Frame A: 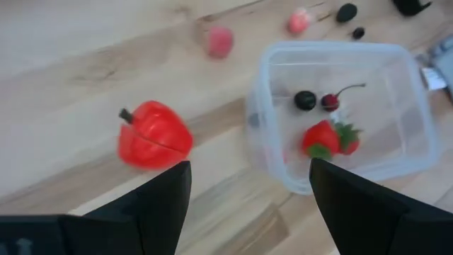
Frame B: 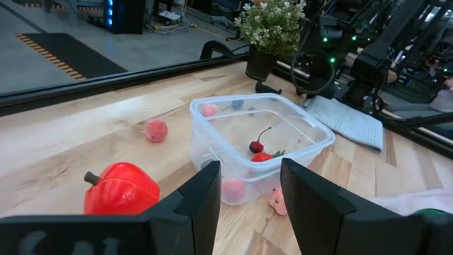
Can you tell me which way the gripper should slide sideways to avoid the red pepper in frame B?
Right.
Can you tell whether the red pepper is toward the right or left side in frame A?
Left.
